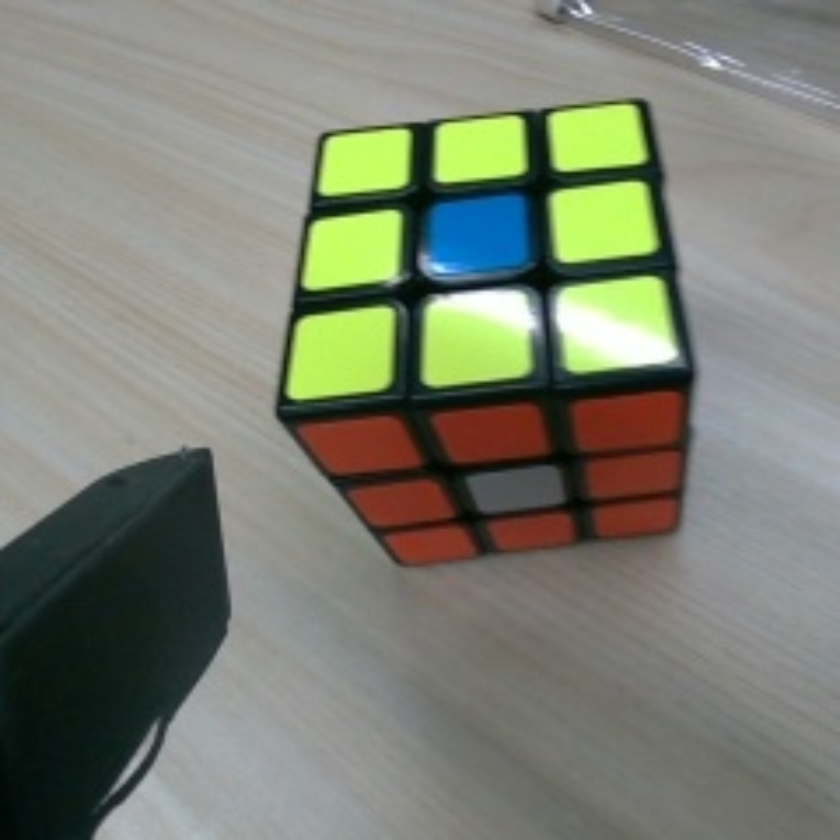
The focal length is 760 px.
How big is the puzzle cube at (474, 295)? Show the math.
Actual span ≈ 7.5 cm
Endpoints: (455, 122), (503, 549)
Span in the image = √((503 − 455)² + (549 − 122)²) = 430 px
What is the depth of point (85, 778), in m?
0.063
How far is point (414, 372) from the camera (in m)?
0.102
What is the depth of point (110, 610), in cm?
6.6
